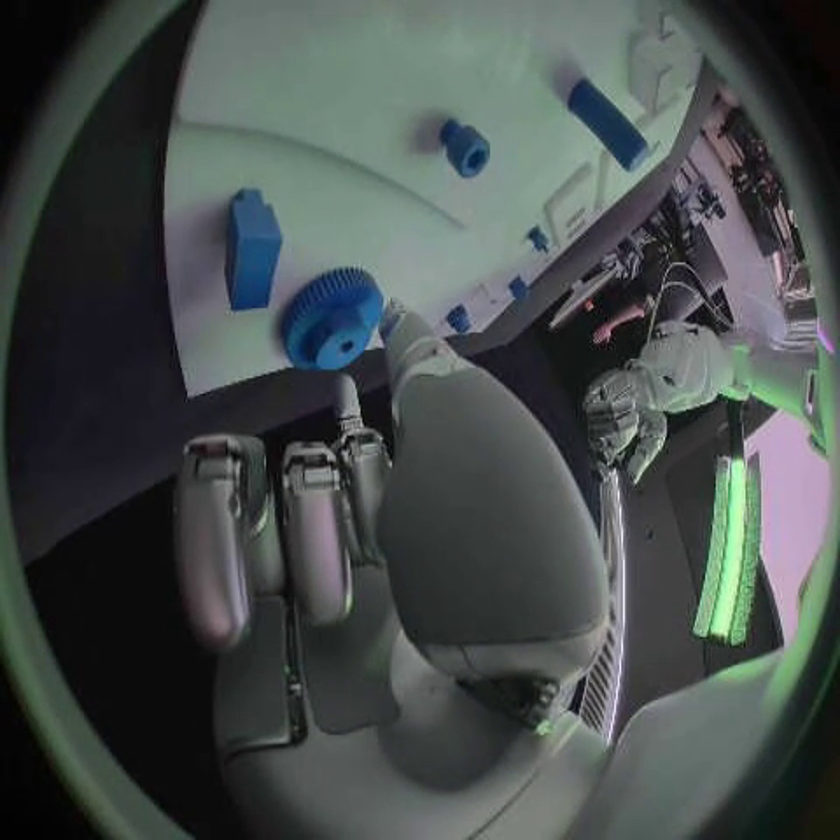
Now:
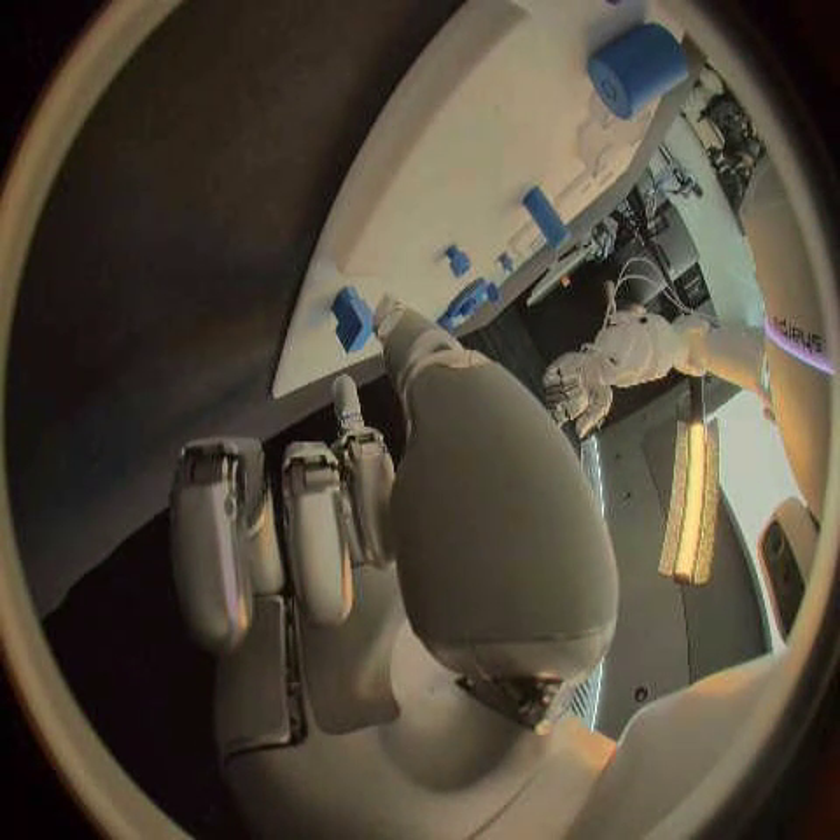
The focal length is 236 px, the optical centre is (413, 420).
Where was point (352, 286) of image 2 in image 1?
[270, 194]
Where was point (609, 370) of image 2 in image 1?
[662, 391]
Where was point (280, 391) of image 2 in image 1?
[204, 386]
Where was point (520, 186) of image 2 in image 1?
[565, 62]
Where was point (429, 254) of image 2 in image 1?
[412, 133]
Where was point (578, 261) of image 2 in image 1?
[602, 284]
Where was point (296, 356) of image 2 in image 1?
[206, 329]
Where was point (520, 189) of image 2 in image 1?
[565, 70]
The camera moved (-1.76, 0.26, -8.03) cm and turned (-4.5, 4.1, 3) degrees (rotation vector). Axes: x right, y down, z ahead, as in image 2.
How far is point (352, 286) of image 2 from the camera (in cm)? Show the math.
Match in image 1: (270, 194)
Lens distortion: too large to triangulate
Depth ≈ 12.7 cm
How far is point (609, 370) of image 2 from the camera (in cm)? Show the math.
Match in image 1: (662, 391)
Lens distortion: too large to triangulate
Depth ≈ 29.8 cm
